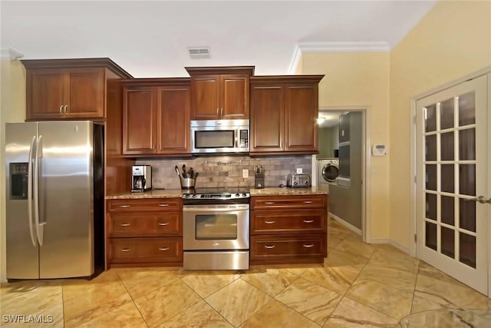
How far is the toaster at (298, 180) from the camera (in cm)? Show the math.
Edge pixels: (286, 180), (311, 180)
Actual size ≈ 34.3 cm
Size in the image = 311 - 286 = 25 px
Focal length ≈ 210 px
Depth = focal length · actual size / size in the image = 210 · 34.3 / 25 = 288.1 cm
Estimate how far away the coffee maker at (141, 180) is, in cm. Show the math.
Edge pixels: (141, 165), (141, 191)
Actual size ≈ 36.7 cm
Size in the image = 191 - 165 = 26 px
Depth = focal length · actual size / size in the image = 210 · 36.7 / 26 = 296.4 cm
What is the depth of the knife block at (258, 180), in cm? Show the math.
Edge pixels: (259, 172), (259, 188)
Actual size ≈ 22.6 cm
Size in the image = 188 - 172 = 16 px
Depth = focal length · actual size / size in the image = 210 · 22.6 / 16 = 296.6 cm
